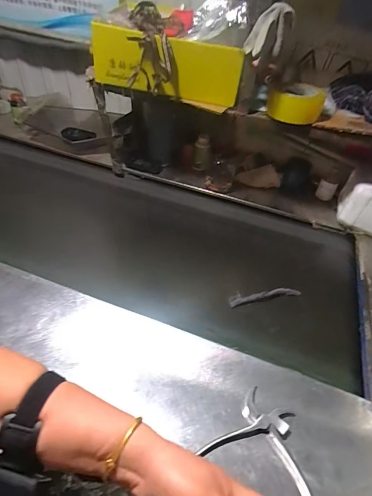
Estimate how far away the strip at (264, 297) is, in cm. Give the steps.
Opposite edges: (228, 303), (297, 290)
Physical size ≈ 14.8 cm
Size in the image = √((297 - 228)² + (303 - 290)²) = 70 px
Focal length ≈ 330 px
Depth = focal length · physical size / size in the image = 330 · 14.8 / 70 = 69.8 cm
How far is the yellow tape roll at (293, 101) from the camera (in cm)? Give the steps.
Opposite edges: (267, 104), (324, 104)
Physical size ≈ 13.0 cm
Size in the image = 324 - 267 = 57 px
Depth = focal length · physical size / size in the image = 330 · 13.0 / 57 = 75.3 cm
